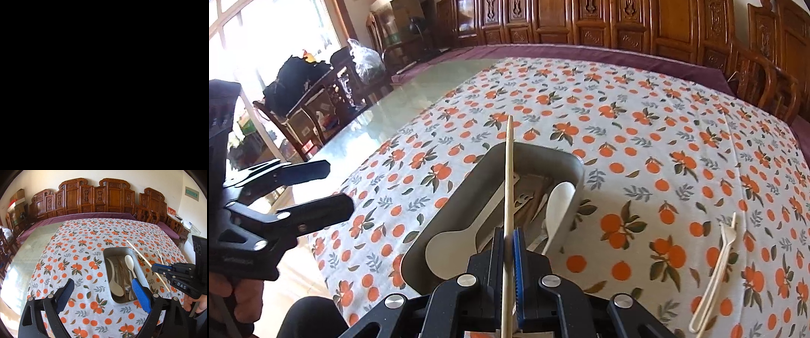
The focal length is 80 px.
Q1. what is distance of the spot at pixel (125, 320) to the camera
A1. The depth of the spot at pixel (125, 320) is 18.1 centimeters.

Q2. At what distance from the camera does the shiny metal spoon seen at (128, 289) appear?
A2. The distance between the lens and the shiny metal spoon seen at (128, 289) is 23.4 centimeters.

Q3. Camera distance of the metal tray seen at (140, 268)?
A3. The distance between the lens and the metal tray seen at (140, 268) is 25.1 centimeters.

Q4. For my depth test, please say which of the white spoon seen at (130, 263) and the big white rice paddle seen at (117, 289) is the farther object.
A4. Looking at the white spoon seen at (130, 263) and the big white rice paddle seen at (117, 289), the one further back is the white spoon.

